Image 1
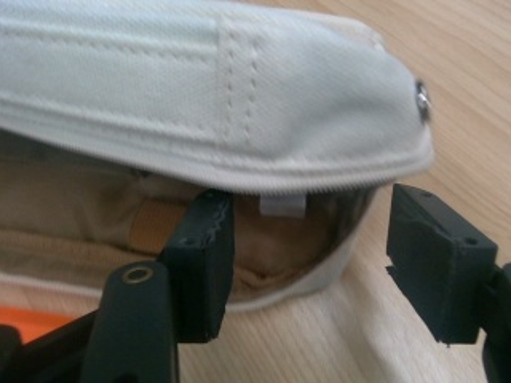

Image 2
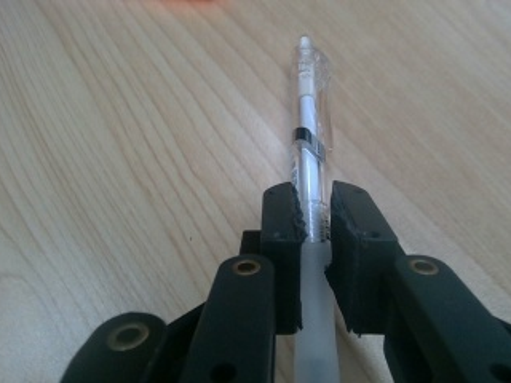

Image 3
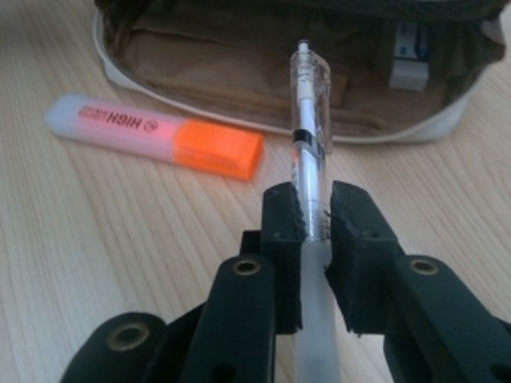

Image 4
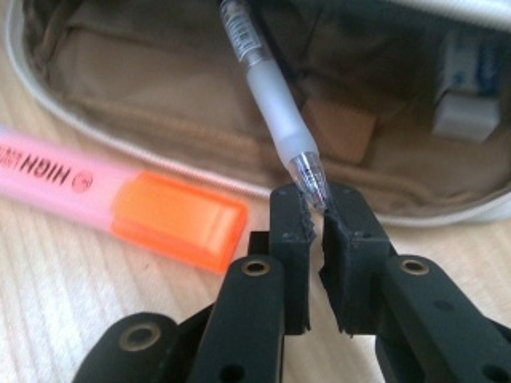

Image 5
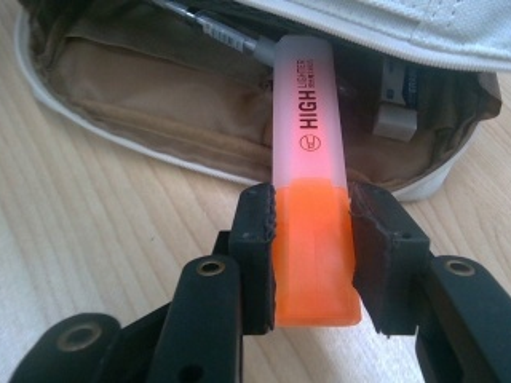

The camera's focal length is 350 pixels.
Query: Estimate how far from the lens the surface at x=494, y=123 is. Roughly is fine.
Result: 17cm
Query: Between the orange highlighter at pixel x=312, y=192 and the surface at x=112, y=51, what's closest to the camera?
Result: the orange highlighter at pixel x=312, y=192
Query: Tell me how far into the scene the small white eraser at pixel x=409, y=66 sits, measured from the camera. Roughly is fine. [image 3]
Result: 17cm
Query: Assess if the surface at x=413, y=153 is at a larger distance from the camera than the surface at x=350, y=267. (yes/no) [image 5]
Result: yes
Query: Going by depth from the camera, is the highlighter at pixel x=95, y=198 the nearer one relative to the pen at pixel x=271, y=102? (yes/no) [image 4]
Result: no
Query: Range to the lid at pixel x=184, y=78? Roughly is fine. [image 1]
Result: 7cm
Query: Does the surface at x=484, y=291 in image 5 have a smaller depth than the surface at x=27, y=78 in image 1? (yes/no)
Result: yes
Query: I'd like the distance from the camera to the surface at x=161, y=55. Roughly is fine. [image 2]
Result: 16cm
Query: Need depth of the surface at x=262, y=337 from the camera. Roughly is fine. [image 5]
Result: 13cm
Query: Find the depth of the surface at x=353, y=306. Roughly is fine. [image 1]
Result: 13cm
